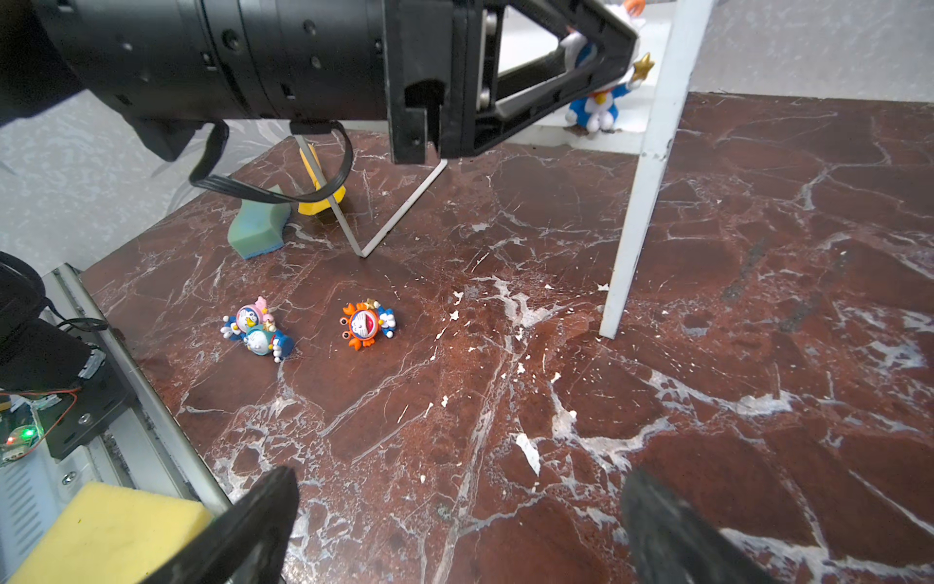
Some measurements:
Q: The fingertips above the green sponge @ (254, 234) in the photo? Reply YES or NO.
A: NO
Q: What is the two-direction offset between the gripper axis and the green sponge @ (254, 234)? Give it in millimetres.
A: left 257 millimetres and down 41 millimetres
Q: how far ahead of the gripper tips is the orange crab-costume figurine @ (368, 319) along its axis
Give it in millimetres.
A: roughly 205 millimetres
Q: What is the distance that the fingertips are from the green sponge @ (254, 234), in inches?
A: roughly 17.5 inches
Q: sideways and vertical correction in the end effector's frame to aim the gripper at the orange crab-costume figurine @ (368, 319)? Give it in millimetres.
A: left 79 millimetres and down 71 millimetres
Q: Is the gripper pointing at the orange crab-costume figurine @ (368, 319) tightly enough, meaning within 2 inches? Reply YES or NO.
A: NO
